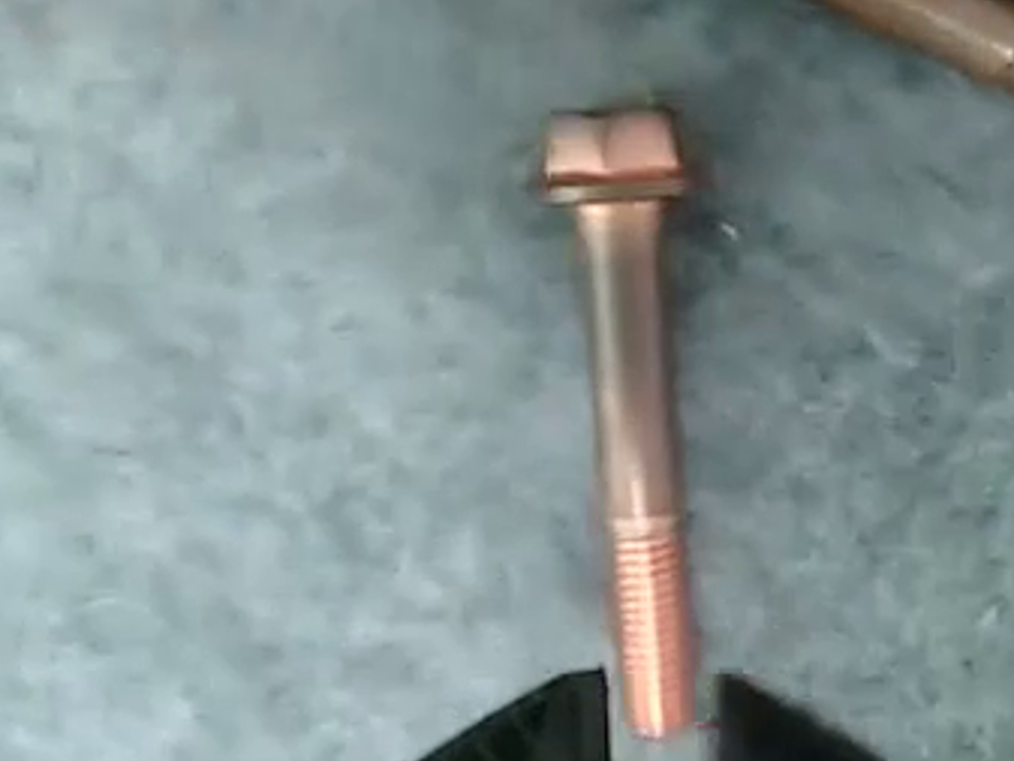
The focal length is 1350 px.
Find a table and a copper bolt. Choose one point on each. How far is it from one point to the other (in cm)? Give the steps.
Table: pixel (157, 452), depth ≈ 16.9 cm
Copper bolt: pixel (627, 404), depth ≈ 15.4 cm
Offset across the image ≈ 5.9 cm
Depth offset = 16.9 − 15.4 = 1.5 cm
Distance = √(offset across the image² + depth offset²) = √(5.9² + 1.5²) = 6.1 cm
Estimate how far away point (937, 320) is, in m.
0.161
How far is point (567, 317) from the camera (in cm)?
16.3
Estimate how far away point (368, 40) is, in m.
0.157
